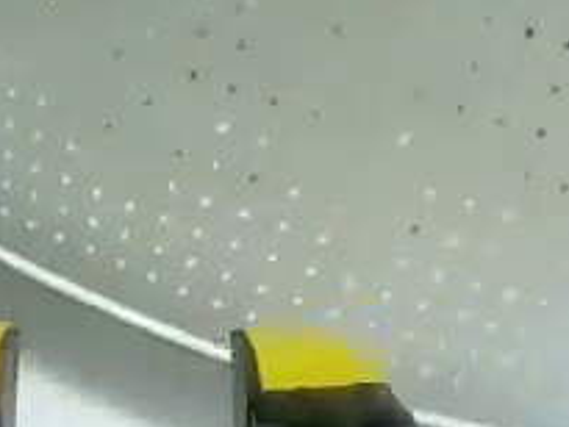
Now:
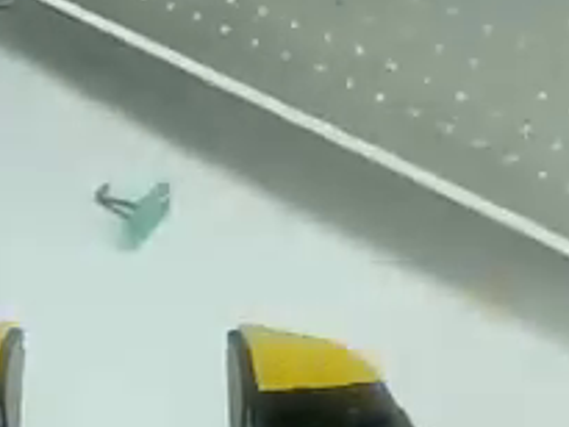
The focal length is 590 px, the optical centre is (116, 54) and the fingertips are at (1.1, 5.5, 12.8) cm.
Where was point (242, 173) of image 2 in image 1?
[50, 365]
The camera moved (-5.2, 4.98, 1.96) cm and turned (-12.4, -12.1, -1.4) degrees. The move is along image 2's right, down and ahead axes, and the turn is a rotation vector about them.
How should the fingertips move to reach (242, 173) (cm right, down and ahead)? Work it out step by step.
Match in image 1: (50, 365)
Lens distortion: too large to triangulate
Depth: about 37.5 cm
Right of the camera: about 8.3 cm
Down from the camera: about 7.8 cm
From the fingertips = (right, down, depth) - fingertips = (8.3, 7.8, 37.5) - (1.1, 5.5, 12.8) = (7.2, 2.3, 24.7) cm
Is that point where the fingertips would close? no
